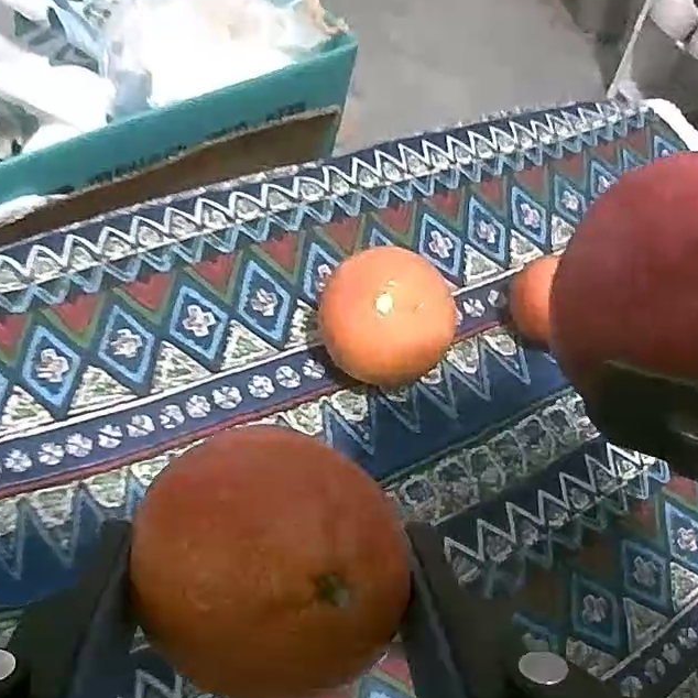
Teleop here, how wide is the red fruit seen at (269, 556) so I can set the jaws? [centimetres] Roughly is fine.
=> 4
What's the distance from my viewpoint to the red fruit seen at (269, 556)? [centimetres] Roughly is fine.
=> 9
